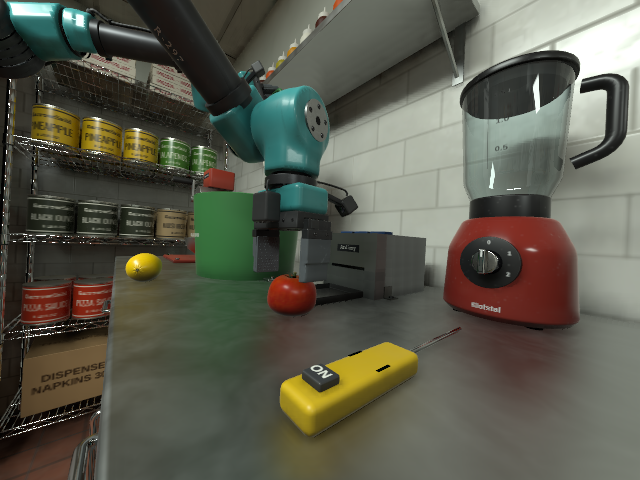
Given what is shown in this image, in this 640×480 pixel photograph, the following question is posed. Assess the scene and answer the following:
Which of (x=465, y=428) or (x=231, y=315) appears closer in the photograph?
(x=465, y=428)

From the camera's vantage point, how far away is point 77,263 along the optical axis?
1.430 metres

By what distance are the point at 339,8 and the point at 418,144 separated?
371 millimetres

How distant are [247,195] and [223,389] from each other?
17.66 inches

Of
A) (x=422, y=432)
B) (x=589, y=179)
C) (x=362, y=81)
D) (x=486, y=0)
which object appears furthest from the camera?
(x=362, y=81)

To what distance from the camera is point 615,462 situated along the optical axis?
120 mm

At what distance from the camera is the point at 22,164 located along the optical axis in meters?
1.286

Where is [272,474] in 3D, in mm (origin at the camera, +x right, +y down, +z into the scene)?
(-20, 101, 105)

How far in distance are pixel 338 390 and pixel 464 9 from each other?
79.4 cm

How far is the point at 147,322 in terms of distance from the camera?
27.3cm

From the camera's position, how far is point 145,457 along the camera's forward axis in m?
0.110

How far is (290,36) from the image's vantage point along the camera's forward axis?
1.207m

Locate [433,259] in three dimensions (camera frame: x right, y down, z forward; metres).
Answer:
(0.288, 0.049, 0.616)

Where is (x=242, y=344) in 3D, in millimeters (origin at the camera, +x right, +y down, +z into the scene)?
(-73, 99, 230)

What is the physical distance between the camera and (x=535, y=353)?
243mm

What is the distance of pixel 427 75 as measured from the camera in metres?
0.648

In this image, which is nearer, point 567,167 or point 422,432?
point 422,432

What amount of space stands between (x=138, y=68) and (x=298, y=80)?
57.85 inches

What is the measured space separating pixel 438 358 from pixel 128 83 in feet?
5.845

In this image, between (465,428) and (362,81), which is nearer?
(465,428)

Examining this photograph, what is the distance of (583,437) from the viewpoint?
135 millimetres

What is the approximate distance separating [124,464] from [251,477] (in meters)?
0.056

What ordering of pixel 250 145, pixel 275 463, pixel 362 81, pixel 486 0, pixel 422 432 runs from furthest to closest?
pixel 362 81, pixel 486 0, pixel 250 145, pixel 422 432, pixel 275 463
